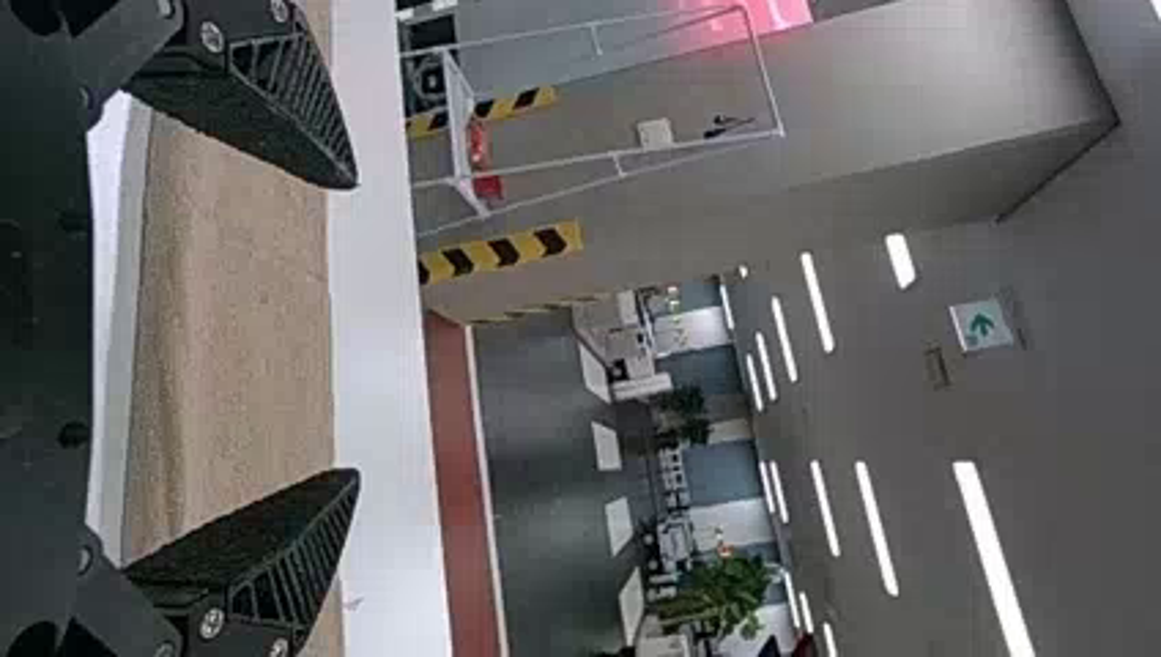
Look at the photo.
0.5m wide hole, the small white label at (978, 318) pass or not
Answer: yes
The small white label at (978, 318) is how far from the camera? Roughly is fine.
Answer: 2.8m
